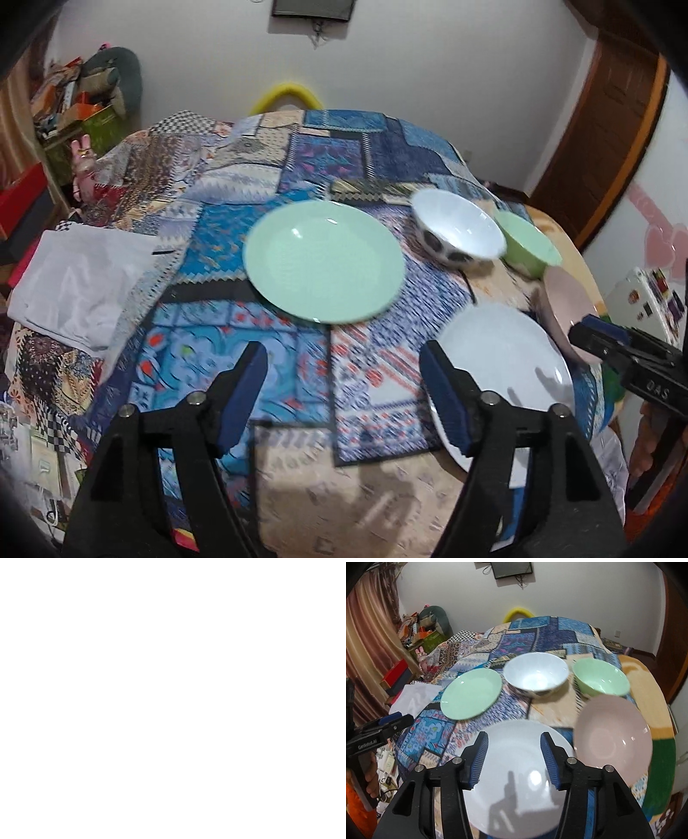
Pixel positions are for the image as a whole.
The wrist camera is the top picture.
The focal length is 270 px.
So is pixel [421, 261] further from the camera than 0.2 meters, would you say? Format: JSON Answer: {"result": true}
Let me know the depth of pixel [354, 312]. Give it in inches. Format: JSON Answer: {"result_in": 10}
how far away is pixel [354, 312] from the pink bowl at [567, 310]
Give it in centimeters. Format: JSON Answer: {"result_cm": 34}
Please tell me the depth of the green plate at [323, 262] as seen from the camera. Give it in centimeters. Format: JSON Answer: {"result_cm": 30}
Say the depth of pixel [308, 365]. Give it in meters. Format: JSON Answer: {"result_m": 0.22}
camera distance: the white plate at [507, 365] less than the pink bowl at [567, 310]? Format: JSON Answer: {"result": true}
